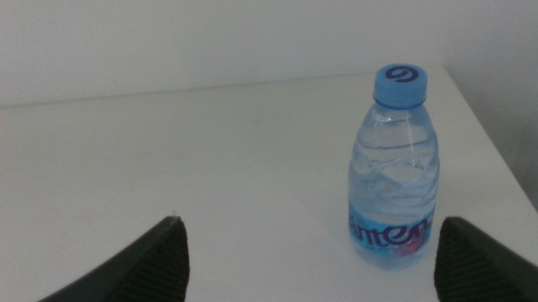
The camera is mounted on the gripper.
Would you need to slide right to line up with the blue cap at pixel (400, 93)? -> Yes
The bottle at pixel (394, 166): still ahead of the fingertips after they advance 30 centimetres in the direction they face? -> No
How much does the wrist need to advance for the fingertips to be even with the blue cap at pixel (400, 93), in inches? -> 5.5 inches
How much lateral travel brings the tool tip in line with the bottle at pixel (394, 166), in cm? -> Right 6.3 centimetres
